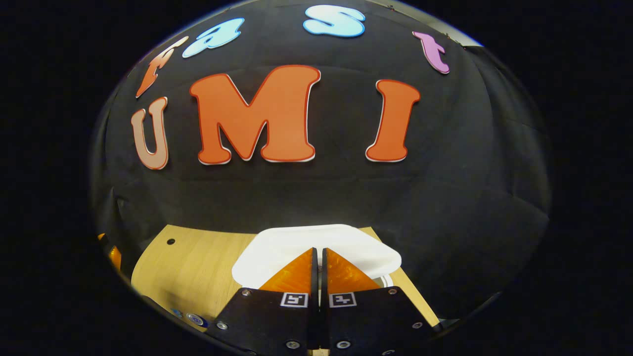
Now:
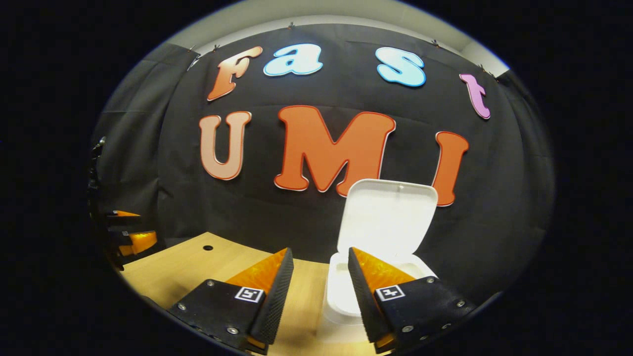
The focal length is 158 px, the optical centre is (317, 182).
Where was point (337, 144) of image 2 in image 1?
[251, 106]
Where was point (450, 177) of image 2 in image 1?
[398, 129]
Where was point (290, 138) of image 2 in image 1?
[203, 111]
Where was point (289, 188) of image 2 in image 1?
[214, 162]
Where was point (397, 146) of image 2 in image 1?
[325, 98]
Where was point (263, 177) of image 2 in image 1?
[191, 158]
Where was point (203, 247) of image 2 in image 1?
[167, 242]
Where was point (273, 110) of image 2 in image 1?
[186, 88]
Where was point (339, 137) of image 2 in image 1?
[253, 98]
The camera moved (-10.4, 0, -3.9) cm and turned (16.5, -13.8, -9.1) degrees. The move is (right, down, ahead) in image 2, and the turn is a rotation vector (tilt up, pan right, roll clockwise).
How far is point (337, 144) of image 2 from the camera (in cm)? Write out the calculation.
In image 1: (251, 106)
Lens distortion: too large to triangulate
Depth by eye ≈ 44.5 cm
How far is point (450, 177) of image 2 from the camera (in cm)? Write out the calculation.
In image 1: (398, 129)
Lens distortion: too large to triangulate
Depth by eye ≈ 41.7 cm
